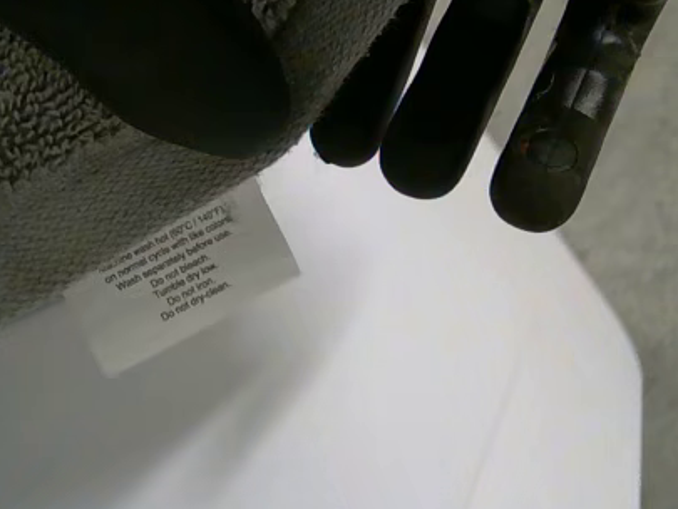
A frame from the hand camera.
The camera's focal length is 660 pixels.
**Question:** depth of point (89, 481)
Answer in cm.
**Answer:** About 16.6 cm from the camera.

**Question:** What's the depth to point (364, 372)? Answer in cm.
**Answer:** Roughly 27.0 cm.

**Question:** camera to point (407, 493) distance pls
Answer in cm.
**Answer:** 25.5 cm.

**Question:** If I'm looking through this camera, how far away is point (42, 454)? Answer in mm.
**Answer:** Maybe 160 mm.

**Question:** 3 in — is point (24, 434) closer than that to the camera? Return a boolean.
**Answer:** false

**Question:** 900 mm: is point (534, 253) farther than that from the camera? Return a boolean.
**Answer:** false

